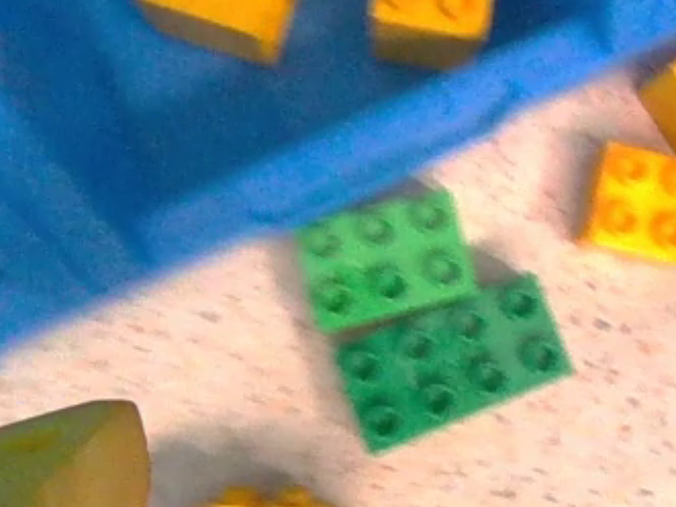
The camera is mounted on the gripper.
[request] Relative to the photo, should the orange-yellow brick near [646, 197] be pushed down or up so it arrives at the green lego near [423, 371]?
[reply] down
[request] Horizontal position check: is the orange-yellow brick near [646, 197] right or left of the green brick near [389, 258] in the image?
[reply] right
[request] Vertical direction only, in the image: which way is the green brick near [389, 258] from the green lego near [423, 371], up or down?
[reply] up
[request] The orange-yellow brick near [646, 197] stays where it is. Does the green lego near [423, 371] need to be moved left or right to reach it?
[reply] right
